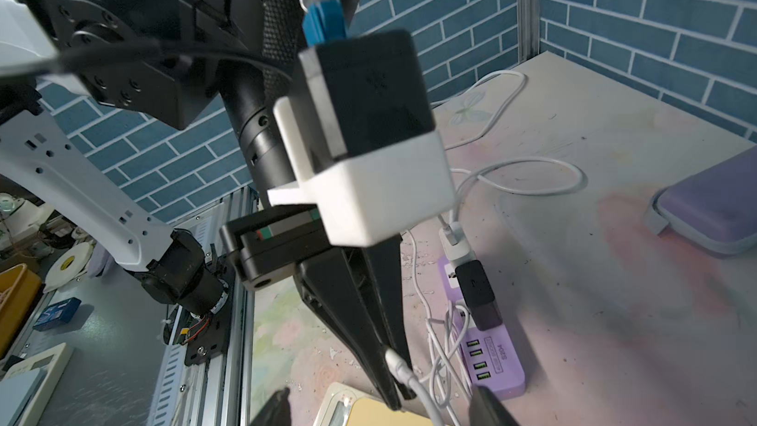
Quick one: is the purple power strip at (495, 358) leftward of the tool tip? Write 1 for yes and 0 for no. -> 0
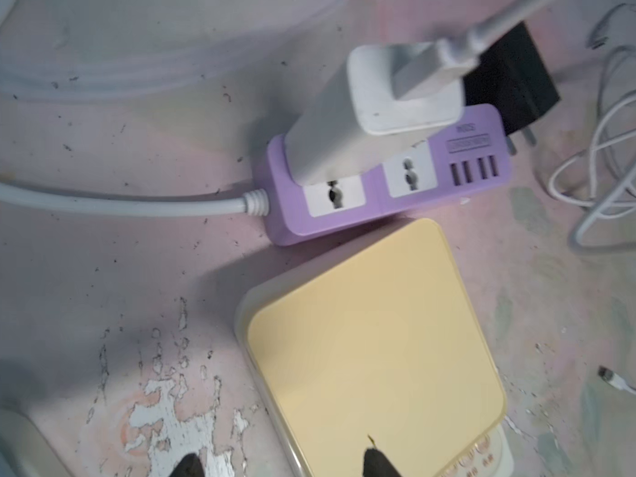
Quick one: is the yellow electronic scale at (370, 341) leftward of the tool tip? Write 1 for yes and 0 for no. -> 0
